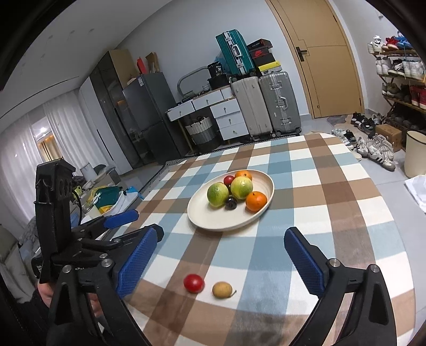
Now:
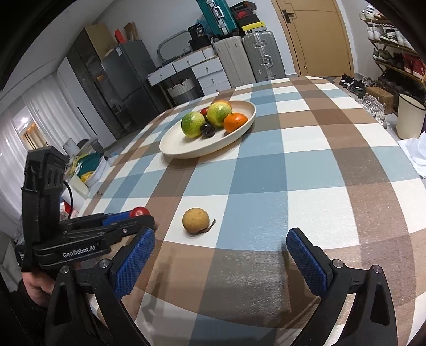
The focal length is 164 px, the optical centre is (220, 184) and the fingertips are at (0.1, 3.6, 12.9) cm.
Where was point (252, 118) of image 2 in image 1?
[271, 198]
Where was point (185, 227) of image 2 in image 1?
[213, 294]
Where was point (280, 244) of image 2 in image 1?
[283, 309]
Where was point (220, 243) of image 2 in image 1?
[240, 306]
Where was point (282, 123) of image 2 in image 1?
[295, 201]
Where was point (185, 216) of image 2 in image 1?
[215, 288]
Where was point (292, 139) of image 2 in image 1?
[302, 221]
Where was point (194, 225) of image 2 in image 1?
[222, 294]
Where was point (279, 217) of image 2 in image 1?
[284, 291]
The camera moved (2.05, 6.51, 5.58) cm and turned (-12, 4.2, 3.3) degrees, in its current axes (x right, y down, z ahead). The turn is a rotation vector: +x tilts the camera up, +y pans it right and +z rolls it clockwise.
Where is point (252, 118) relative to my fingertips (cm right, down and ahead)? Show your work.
Same point in image 1: (271, 198)
Lens distortion: too large to triangulate
Depth ≈ 23.7 cm
Right of the camera ≈ 4.9 cm
Down from the camera ≈ -10.3 cm
From the fingertips = (right, down, depth) − fingertips = (4.9, -10.3, 23.7) − (0.1, 3.6, 12.9) = (4.8, -13.9, 10.8) cm
If I closed now, would that point be between the fingertips? no
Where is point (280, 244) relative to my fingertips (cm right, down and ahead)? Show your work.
Same point in image 1: (283, 309)
Lens distortion: too large to triangulate
Depth ≈ 12.5 cm
Right of the camera ≈ 5.1 cm
Down from the camera ≈ 5.0 cm
From the fingertips = (right, down, depth) − fingertips = (5.1, 5.0, 12.5) − (0.1, 3.6, 12.9) = (5.0, 1.4, -0.4) cm
If I closed now, would that point be between the fingertips? maybe
